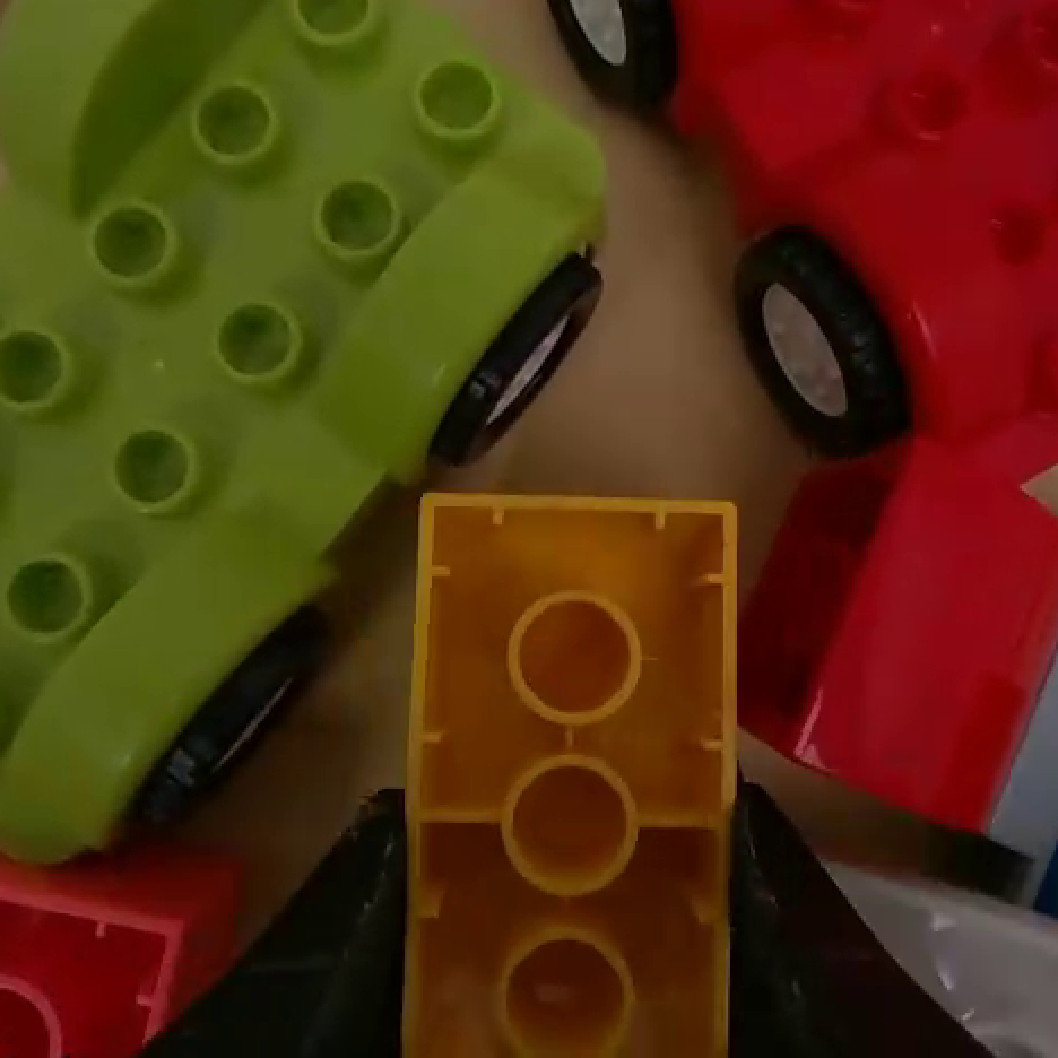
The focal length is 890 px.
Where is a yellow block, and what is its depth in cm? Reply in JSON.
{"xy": [573, 586], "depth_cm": 9.1}
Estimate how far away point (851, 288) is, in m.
0.088
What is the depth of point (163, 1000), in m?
0.083
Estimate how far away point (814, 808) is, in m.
0.111
